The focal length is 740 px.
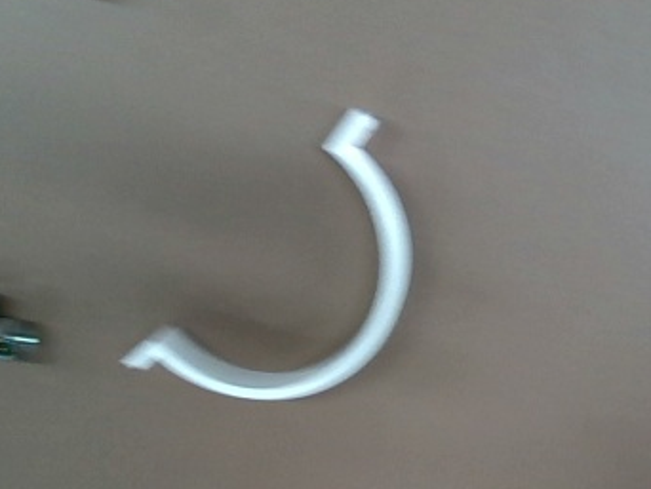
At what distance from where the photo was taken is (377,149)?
40.1cm

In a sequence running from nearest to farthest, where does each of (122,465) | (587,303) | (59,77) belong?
(587,303), (59,77), (122,465)

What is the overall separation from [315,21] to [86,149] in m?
0.146

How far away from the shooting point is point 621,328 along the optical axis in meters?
0.391

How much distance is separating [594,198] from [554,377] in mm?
102

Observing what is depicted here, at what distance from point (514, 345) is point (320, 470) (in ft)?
0.457

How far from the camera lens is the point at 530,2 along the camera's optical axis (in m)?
0.375

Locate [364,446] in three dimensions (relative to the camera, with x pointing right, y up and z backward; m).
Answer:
(0.023, -0.120, -0.429)

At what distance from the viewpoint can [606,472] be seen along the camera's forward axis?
40.5 cm

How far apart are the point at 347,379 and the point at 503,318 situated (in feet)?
0.316

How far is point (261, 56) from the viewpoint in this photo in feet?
1.324

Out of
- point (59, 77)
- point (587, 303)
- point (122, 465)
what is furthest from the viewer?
point (122, 465)

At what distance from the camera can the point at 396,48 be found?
1.281 ft

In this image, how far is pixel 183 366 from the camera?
422 millimetres

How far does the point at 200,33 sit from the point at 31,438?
269mm

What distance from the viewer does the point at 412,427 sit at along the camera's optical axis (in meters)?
0.421

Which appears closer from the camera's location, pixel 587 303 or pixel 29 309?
pixel 587 303

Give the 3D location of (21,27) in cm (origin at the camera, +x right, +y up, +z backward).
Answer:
(-16.4, 11.6, -42.5)

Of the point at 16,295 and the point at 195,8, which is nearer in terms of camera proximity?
the point at 195,8

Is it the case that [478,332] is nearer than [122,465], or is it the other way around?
[478,332]

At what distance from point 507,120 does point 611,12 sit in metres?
0.073

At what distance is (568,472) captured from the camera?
40.9 centimetres

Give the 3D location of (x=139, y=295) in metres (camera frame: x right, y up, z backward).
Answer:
(-0.107, -0.031, -0.438)
